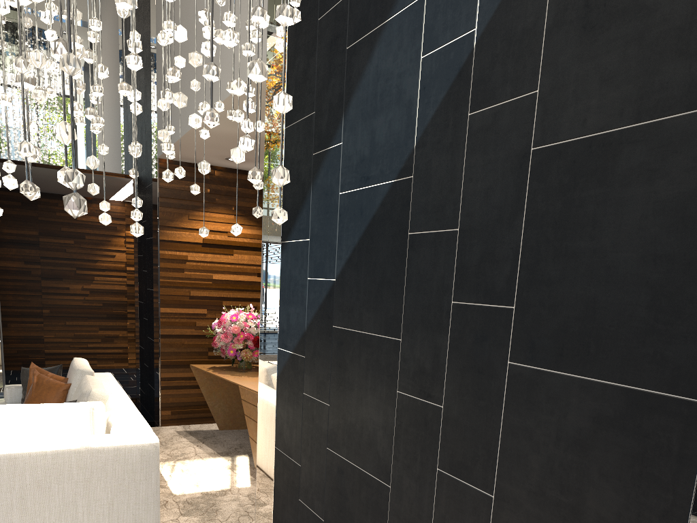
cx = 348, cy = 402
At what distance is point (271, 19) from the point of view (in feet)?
10.0

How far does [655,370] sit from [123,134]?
287 inches

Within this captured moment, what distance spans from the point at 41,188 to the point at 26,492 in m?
7.13

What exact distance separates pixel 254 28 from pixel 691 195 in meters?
1.24

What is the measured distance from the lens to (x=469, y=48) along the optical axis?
1719 millimetres

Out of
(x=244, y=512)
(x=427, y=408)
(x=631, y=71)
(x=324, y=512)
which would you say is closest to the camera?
(x=631, y=71)

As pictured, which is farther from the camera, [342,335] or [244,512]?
[244,512]

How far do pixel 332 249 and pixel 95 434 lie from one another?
1.97 metres

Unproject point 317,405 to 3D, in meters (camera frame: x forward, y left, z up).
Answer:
(2.77, 0.15, -0.01)

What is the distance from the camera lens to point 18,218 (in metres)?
9.09

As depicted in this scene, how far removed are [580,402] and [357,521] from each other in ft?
4.17

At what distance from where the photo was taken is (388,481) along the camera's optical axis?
223 cm

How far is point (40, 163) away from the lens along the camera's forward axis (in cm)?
662

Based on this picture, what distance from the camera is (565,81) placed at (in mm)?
1420

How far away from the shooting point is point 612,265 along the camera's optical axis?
52.2 inches

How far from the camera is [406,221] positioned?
2046mm

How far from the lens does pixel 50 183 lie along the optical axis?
26.8 feet

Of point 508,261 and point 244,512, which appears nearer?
point 508,261

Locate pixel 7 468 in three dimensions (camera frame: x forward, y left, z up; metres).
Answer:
(3.19, 1.85, -0.36)

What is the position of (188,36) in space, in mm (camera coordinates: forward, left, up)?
(4608, 1258, 2873)

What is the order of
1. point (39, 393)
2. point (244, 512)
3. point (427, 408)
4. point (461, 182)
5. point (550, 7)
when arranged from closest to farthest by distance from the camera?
point (550, 7) < point (461, 182) < point (427, 408) < point (244, 512) < point (39, 393)

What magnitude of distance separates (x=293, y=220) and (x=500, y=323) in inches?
63.4

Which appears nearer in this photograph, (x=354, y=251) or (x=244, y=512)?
(x=354, y=251)
